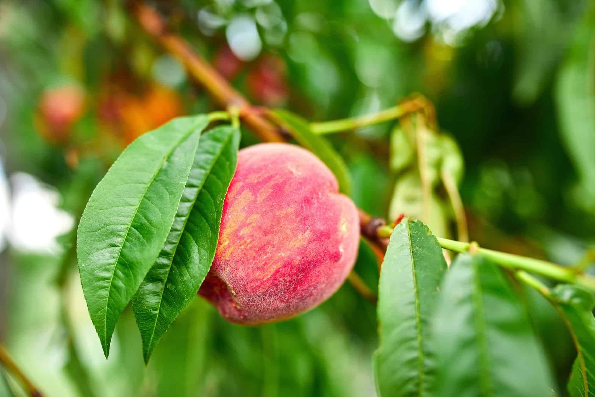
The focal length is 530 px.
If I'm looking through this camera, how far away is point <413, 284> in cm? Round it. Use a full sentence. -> The distance from the camera to point <413, 284> comes out to 17 cm.
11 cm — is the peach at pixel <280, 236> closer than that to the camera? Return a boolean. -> false
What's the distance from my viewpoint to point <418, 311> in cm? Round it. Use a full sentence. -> The distance between the lens and point <418, 311> is 17 cm.
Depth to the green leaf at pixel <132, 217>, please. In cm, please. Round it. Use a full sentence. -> Seen from the camera, the green leaf at pixel <132, 217> lies at a depth of 18 cm.
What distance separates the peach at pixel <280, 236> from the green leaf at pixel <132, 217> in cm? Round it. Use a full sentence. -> The distance from the peach at pixel <280, 236> to the green leaf at pixel <132, 217> is 5 cm.
